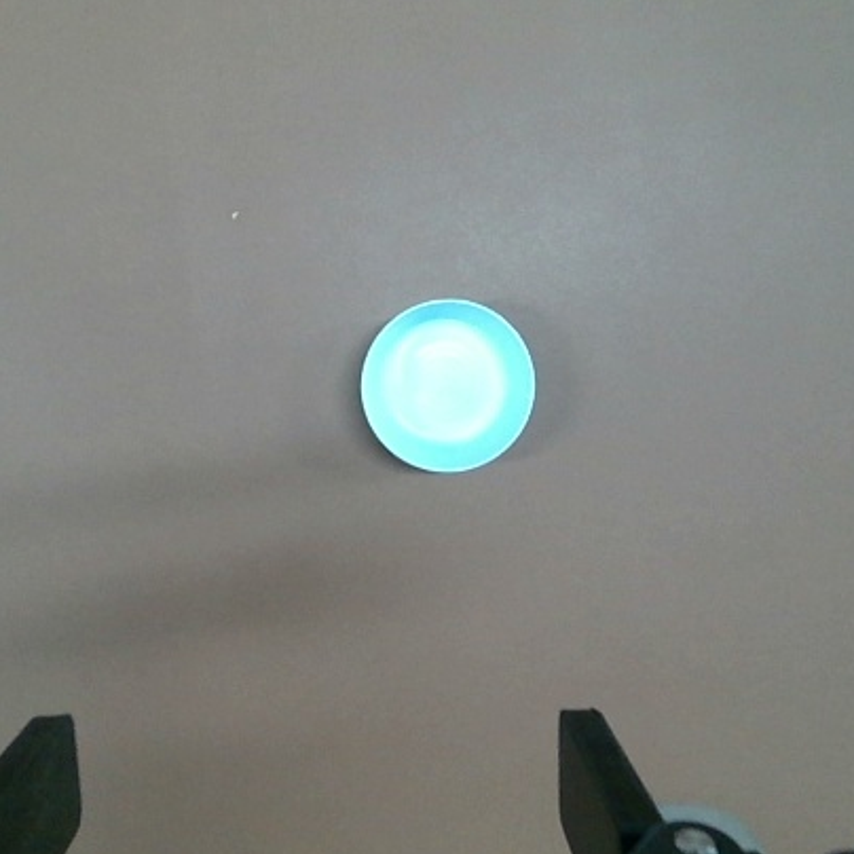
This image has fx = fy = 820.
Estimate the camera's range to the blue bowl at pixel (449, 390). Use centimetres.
59.2
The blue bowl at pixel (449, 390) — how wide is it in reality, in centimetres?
12.3
